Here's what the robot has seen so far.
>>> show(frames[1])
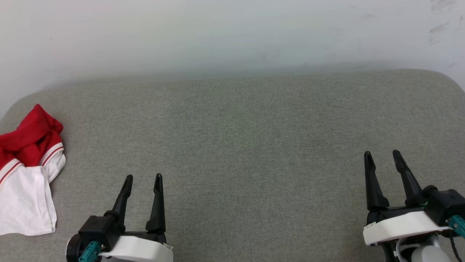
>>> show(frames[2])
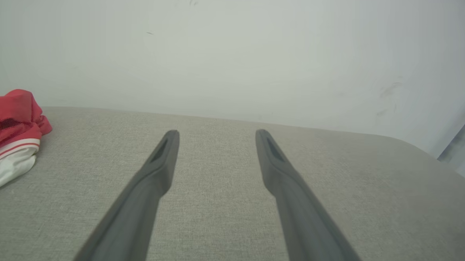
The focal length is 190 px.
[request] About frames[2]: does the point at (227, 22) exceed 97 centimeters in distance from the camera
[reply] no
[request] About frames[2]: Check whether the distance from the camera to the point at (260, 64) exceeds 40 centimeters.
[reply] yes
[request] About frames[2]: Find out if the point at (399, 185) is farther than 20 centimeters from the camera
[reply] yes
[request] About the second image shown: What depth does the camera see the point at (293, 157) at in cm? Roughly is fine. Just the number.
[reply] 37
